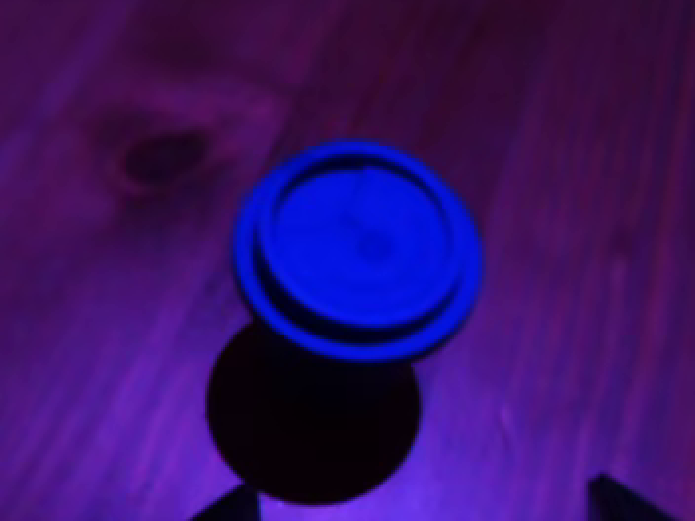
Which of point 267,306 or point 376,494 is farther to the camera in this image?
point 376,494

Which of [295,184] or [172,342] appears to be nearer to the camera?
[295,184]

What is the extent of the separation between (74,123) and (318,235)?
77mm

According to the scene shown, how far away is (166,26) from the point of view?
0.197m

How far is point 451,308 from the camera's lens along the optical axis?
127mm

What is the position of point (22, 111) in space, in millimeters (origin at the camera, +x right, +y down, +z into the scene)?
(-64, -29, 181)

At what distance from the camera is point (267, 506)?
0.147 m

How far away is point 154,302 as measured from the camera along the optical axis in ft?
0.536

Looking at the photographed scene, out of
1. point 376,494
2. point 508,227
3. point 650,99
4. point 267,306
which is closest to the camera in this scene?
point 267,306

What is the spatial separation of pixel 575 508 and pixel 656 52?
0.116 meters

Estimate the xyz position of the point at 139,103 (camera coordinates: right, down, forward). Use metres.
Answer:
(-0.042, -0.032, 0.186)

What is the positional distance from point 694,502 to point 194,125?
0.397 feet

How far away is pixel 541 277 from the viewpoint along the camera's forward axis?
17.7cm

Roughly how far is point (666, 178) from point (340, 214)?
0.096 metres

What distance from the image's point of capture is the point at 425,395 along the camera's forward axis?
161 mm

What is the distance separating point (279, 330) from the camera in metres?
0.124

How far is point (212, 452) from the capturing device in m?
0.150

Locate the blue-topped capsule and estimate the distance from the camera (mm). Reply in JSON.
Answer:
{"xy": [358, 249], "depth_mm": 128}
